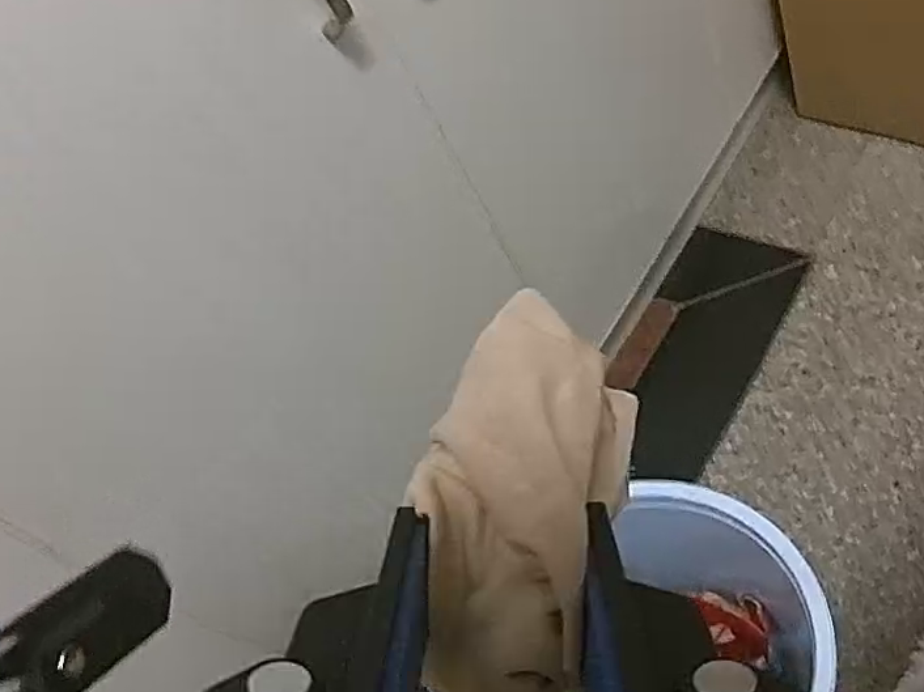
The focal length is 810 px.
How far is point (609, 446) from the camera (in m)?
0.12
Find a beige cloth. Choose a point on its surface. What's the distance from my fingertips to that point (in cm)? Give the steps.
Where the fingertips would meet: pixel (501, 552), depth ~ 12.9 cm
Beige cloth: pixel (530, 437), depth ~ 11.8 cm
Forward = object depth - fingertip depth = 11.8 - 12.9 = -1.1 cm
Right of the fingertips ~ 0.4 cm
Down from the fingertips ~ -2.1 cm
Distance = sqrt(forward**2 + right**2 + down**2) = sqrt((-1.1)**2 + 0.4**2 + (-2.1)**2) = 2.4 cm
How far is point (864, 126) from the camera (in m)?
0.95
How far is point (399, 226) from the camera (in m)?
0.56
